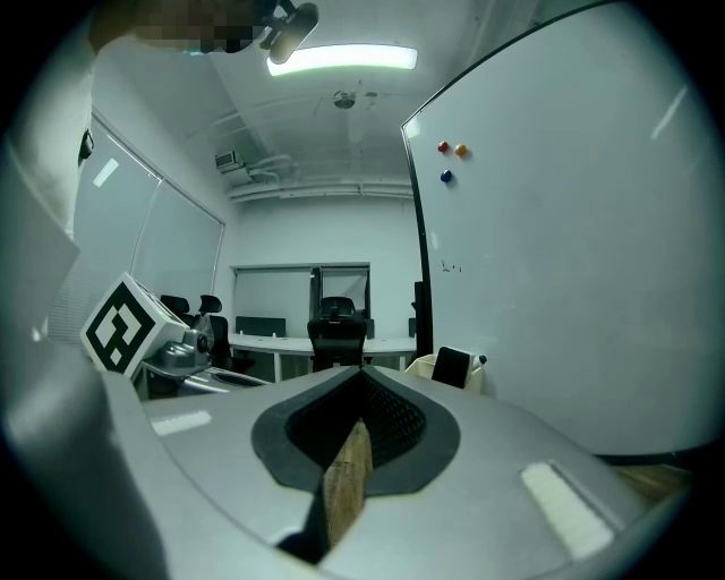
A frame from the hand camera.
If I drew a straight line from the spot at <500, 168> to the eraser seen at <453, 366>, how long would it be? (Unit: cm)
37
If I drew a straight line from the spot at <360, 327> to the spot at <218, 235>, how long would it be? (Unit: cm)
244
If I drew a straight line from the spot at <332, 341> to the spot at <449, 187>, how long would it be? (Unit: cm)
141
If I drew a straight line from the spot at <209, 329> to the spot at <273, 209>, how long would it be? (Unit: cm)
196
